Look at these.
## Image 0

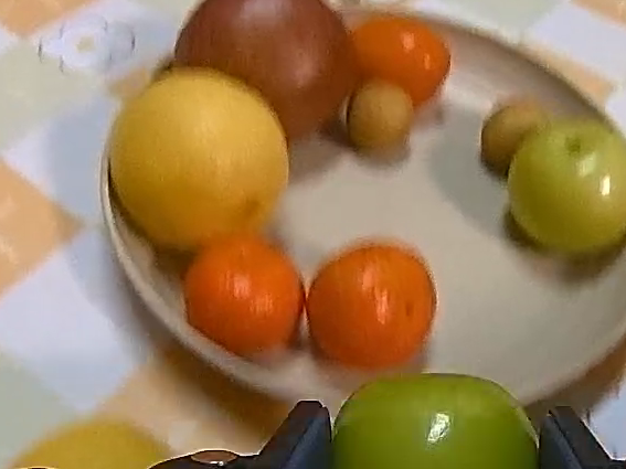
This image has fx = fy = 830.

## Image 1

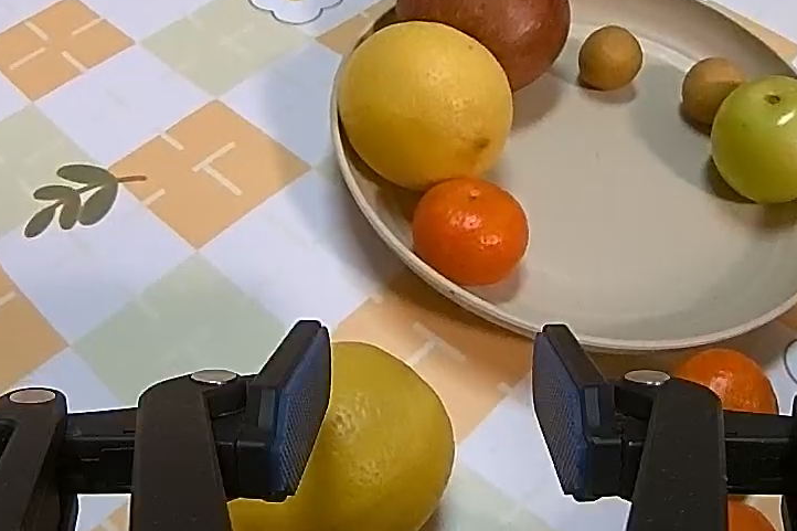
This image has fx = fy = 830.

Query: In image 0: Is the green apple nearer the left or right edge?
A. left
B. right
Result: B
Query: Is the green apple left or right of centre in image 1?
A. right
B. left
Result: A
